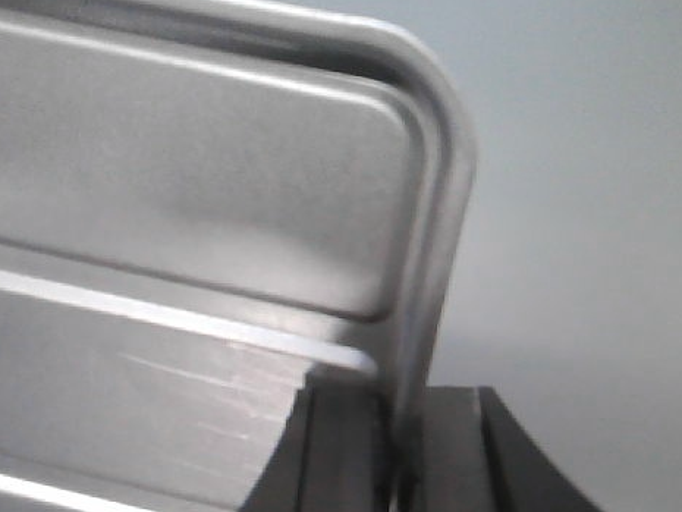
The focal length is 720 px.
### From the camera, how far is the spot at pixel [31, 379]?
Approximately 135mm.

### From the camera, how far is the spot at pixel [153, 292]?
Approximately 128mm.

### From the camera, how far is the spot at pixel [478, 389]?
Approximately 111mm.

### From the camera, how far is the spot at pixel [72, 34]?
Approximately 115mm.

